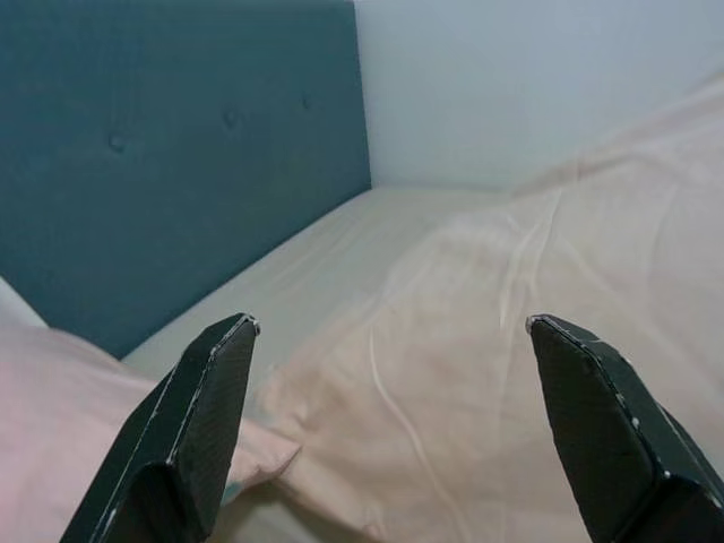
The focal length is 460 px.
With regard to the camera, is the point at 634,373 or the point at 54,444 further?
the point at 54,444

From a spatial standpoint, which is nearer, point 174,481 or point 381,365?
point 174,481

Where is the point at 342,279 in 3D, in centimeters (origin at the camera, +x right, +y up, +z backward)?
(-4.1, -1.5, -79.3)

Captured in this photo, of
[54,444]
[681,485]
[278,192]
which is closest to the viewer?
[681,485]

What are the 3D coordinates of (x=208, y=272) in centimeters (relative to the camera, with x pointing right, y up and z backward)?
(-28.0, -0.2, -82.0)

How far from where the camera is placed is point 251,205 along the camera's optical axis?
863 mm

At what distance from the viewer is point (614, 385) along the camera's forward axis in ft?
0.26

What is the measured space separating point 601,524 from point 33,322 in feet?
2.04

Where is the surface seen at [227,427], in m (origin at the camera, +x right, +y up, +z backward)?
(-0.027, -0.030, -0.089)

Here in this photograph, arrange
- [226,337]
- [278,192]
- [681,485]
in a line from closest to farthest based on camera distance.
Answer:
[681,485] < [226,337] < [278,192]

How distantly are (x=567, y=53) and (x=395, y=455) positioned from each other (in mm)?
839

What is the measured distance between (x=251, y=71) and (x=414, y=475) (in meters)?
0.75

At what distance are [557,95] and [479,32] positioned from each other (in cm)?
19.8

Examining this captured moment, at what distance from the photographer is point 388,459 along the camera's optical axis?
30.0cm

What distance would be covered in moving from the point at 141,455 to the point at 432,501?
0.24m

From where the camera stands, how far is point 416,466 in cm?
28.4

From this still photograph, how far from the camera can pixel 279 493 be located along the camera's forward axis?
1.325ft

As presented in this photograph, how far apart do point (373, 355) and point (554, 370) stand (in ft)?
0.86

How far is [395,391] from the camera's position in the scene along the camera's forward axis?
32.6 cm

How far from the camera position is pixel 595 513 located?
80 mm

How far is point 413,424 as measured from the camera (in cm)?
30.1

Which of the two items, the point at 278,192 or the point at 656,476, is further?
the point at 278,192

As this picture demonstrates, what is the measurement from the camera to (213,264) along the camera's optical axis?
0.82 metres
